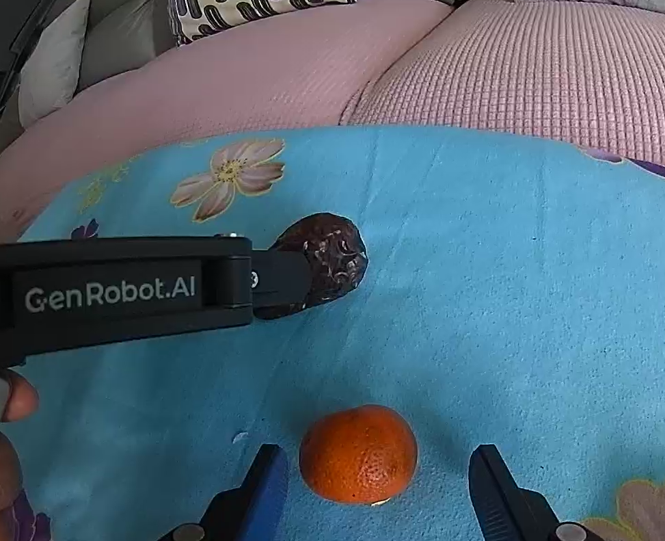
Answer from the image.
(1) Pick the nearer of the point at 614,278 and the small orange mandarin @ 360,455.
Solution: Looks like the small orange mandarin @ 360,455.
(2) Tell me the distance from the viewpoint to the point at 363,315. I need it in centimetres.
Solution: Approximately 16.9 centimetres.
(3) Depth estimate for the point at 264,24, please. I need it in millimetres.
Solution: 611 millimetres, roughly.
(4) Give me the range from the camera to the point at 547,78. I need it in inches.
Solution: Close to 10.8 inches.
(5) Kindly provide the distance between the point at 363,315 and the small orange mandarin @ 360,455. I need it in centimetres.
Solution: About 7.1 centimetres.
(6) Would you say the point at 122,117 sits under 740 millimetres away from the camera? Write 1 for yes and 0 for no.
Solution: 1
